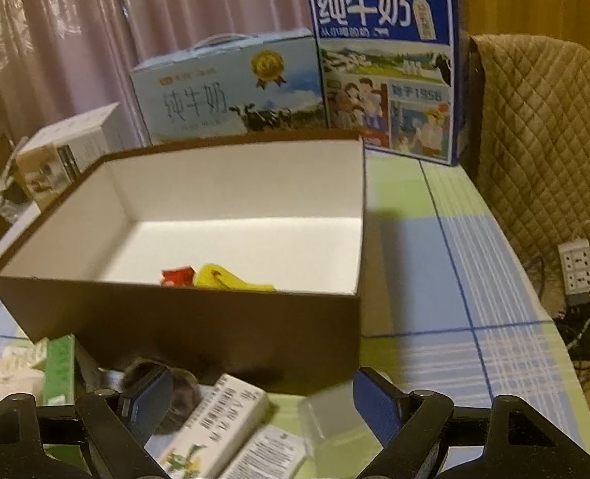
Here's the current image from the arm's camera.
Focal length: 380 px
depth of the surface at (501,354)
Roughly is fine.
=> about 30 centimetres
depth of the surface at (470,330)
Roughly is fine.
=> about 32 centimetres
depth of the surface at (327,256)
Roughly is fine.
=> about 43 centimetres
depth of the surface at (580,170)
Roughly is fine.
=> about 63 centimetres
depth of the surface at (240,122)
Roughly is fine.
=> about 57 centimetres
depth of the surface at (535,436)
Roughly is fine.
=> about 7 centimetres
